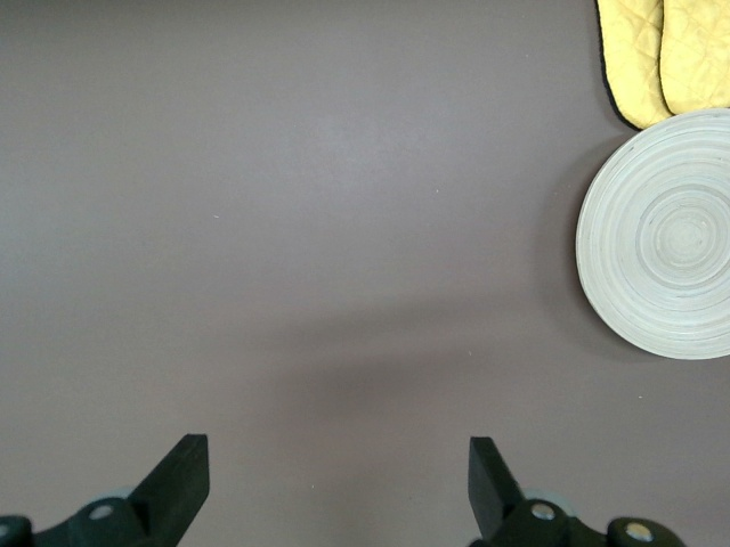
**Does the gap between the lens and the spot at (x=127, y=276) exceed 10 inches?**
Yes

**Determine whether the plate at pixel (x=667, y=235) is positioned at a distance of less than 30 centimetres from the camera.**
No

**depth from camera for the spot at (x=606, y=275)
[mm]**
Approximately 550 millimetres.

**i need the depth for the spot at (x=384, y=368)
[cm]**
It's about 58.3 centimetres away.

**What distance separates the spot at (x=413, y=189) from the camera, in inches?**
Its depth is about 21.5 inches.

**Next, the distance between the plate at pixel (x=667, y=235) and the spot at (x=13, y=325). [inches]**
approx 33.6 inches

